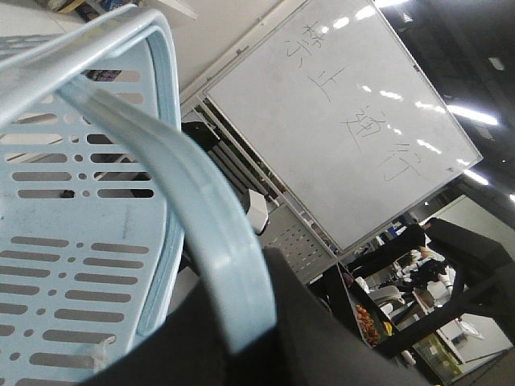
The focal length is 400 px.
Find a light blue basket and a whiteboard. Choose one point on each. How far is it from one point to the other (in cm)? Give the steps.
Light blue basket: at (90, 259), depth: about 31.2 cm
Whiteboard: at (330, 100), depth: about 190.8 cm
Offset in the image plane: about 67.7 cm
Depth offset = 190.8 - 31.2 = 159.6 cm
Total distance = sqrt(offset in the image plane^2 + depth offset^2) = sqrt(67.7^2 + 159.6^2) = 173.4 cm
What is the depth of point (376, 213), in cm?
207.7
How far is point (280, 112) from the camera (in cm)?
193.9
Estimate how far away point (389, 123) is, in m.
1.926
